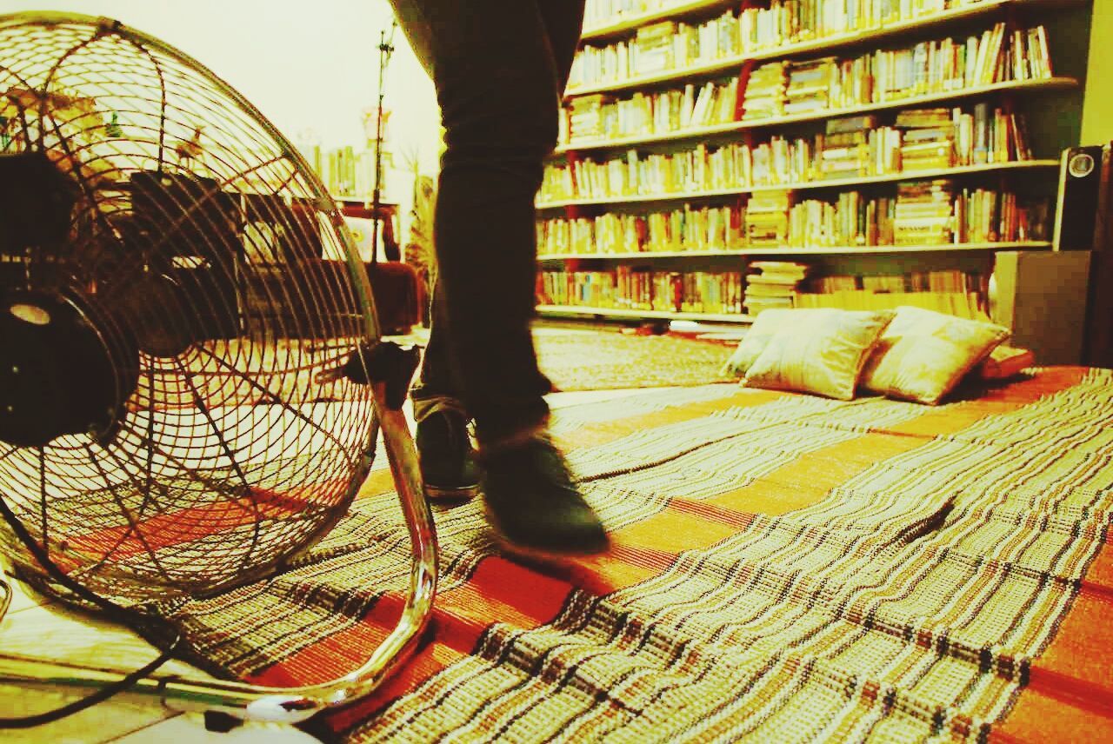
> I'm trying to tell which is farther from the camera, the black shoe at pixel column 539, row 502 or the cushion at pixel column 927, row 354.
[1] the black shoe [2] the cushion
2
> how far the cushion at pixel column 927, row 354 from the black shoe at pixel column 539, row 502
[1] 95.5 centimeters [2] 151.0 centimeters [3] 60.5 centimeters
2
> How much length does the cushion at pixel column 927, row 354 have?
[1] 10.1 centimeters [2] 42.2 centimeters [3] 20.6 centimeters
2
